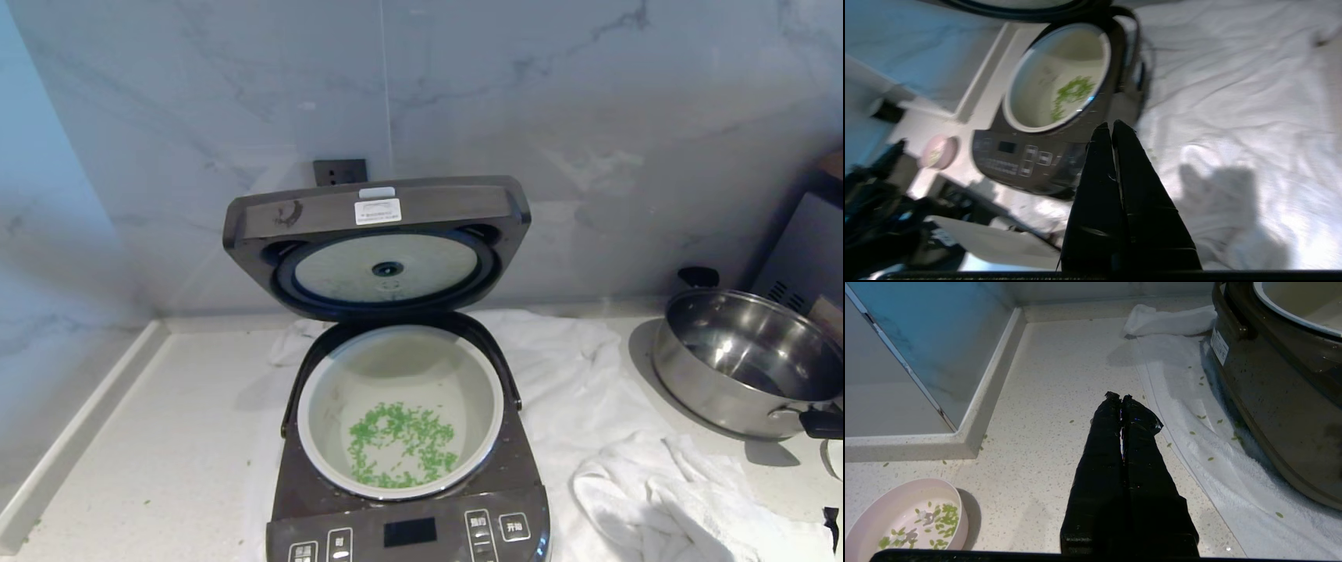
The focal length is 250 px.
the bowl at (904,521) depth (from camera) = 305 millimetres.
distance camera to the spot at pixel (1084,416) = 425 millimetres.
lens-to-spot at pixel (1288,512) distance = 298 millimetres.
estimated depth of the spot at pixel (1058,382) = 485 millimetres.
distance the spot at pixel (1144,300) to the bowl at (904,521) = 638 millimetres.
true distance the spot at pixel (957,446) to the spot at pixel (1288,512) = 439 millimetres.
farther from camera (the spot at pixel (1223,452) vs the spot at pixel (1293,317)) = The spot at pixel (1223,452).
